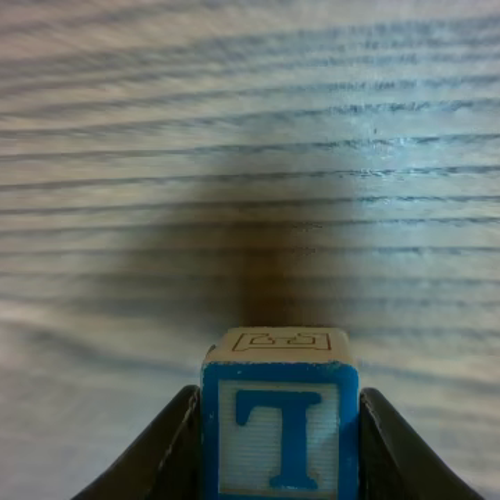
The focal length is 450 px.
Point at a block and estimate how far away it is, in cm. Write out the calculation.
Location: (278, 396)
Edges: (202, 413), (357, 413)
Span in pixels = 357 - 202 = 155 px
Physical span: about 2.9 cm
Depth = focal length * physical span / span in pixels = 450 * 2.9 / 155 = 8.4 cm
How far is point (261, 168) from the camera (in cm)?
12.3
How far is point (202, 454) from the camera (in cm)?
8.4
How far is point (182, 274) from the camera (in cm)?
12.6
